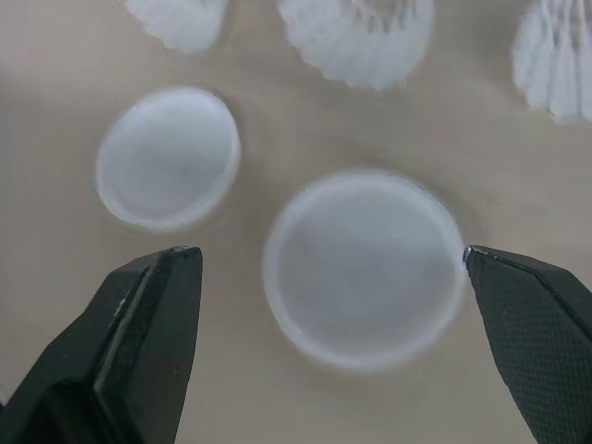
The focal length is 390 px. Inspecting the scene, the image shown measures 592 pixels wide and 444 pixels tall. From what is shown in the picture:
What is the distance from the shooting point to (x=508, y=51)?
0.443ft

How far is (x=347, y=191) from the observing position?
0.13 metres

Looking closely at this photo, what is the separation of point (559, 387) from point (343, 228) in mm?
72

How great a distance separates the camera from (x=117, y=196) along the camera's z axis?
0.16m

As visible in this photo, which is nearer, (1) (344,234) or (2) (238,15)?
(1) (344,234)

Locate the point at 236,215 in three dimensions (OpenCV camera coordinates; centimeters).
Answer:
(-2.2, -0.2, 14.3)

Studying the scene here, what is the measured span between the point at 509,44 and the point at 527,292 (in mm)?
103

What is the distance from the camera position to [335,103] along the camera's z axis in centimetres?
15.0

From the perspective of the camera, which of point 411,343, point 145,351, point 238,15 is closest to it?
point 145,351

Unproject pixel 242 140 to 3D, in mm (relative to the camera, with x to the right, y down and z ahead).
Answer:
(-21, -32, 156)

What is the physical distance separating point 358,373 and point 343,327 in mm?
14

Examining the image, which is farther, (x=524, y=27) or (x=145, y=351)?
(x=524, y=27)

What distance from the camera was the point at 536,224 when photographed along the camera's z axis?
0.11m

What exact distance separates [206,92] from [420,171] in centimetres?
9.9

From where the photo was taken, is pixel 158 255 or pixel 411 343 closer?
pixel 158 255

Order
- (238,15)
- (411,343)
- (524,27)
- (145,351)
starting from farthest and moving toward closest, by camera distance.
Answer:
(238,15) > (524,27) > (411,343) > (145,351)

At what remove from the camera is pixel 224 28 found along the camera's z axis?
0.18 metres

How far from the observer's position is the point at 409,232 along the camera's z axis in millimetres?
119

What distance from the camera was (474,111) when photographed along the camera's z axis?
13.2 cm

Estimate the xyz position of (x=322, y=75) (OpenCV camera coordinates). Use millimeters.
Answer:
(11, -59, 157)

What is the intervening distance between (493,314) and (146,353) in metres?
0.07

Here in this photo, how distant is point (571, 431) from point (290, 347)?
71 mm

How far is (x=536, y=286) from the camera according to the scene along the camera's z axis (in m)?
0.07
